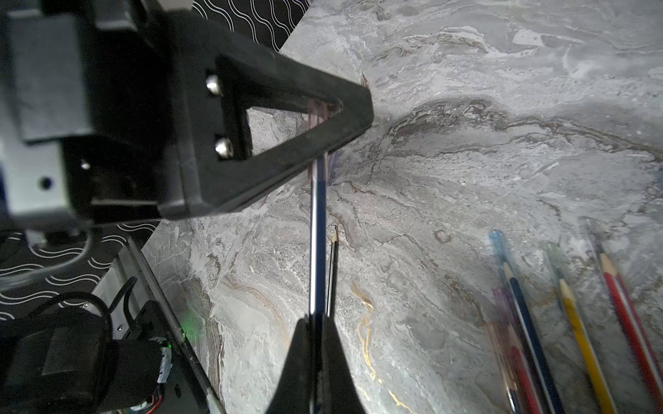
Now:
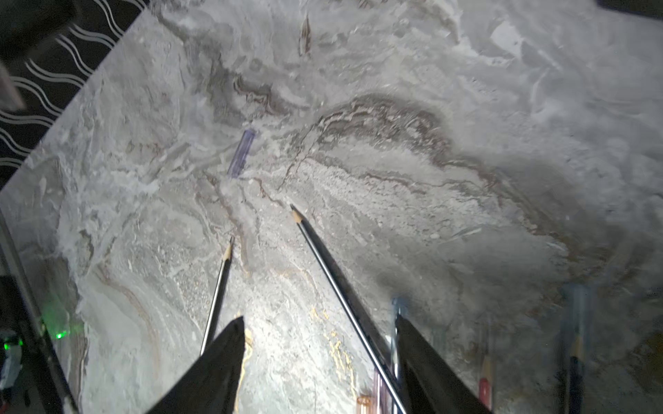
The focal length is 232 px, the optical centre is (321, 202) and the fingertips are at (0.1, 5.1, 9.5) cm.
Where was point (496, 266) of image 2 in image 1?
[586, 185]
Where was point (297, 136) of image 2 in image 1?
[373, 144]
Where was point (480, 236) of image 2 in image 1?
[560, 167]
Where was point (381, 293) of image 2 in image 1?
[481, 233]
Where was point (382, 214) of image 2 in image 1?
[463, 176]
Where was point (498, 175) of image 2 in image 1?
[558, 121]
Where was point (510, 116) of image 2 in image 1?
[551, 81]
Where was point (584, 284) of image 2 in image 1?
out of view
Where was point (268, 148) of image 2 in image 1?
[351, 159]
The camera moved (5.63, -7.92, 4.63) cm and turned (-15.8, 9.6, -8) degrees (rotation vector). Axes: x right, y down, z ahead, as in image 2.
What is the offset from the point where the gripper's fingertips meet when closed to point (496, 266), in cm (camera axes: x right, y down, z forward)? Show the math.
Match in image 1: (586, 185)
Lens distortion: small
With the camera's turn undone = (586, 185) rotated by (15.8, -9.6, 8) degrees = (521, 157)
Shift in y = 157 - 266 = -109 px
Pixels from centre = 157 - 202 = -45 px
Depth = (focal length · move down - pixels from centre · move ahead) / shift = (232 · (-7.92) - (-45) · 4.63) / (-109) = (-1837.44 - (-208.35)) / (-109) = -1629.09 / (-109) = 14.9 cm
Right of the camera ≈ 11.3 cm
Down from the camera ≈ 3.9 cm
Offset = (right, down, depth) - fingertips = (11.3, 3.9, 14.9) - (0.1, 5.1, 9.5) = (11.2, -1.2, 5.4) cm
Is that point where the fingertips would close? no
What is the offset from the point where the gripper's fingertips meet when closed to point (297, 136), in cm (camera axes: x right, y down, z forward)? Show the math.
Match in image 1: (373, 144)
Lens distortion: small
With the camera's turn undone = (373, 144) rotated by (15.8, -9.6, 8) degrees = (350, 78)
Shift in y = 78 - 136 = -58 px
Pixels from centre = 78 - 202 = -124 px
Depth = (focal length · move down - pixels from centre · move ahead) / shift = (232 · (-7.92) - (-124) · 4.63) / (-58) = (-1837.44 - (-574.12)) / (-58) = -1263.32 / (-58) = 21.8 cm
Right of the camera ≈ -2.3 cm
Down from the camera ≈ -5.9 cm
Offset = (right, down, depth) - fingertips = (-2.3, -5.9, 21.8) - (0.1, 5.1, 9.5) = (-2.4, -11.0, 12.3) cm
Is that point where the fingertips would close? no
